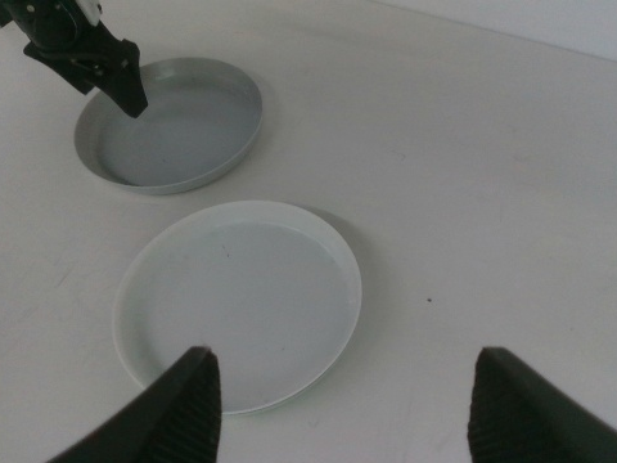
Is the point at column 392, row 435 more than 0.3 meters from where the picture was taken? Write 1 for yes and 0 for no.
1
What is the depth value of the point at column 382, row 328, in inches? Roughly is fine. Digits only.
17
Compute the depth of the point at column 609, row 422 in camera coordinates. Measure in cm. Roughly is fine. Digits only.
37
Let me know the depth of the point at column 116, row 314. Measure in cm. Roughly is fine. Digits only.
43
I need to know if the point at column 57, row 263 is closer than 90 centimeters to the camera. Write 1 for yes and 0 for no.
1
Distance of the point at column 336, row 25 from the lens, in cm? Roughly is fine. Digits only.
66
